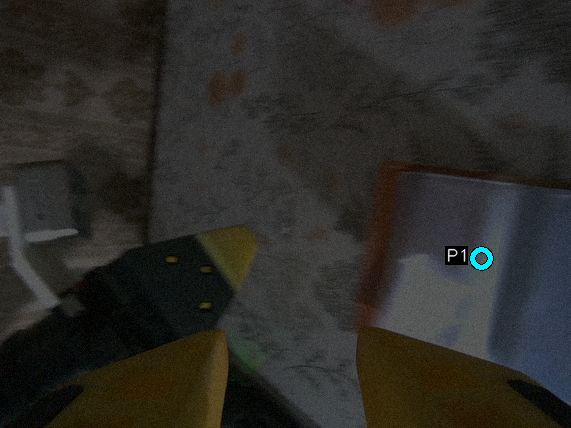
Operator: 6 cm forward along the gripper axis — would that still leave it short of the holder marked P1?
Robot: Yes
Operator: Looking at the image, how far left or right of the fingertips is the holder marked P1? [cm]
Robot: right by 10.5
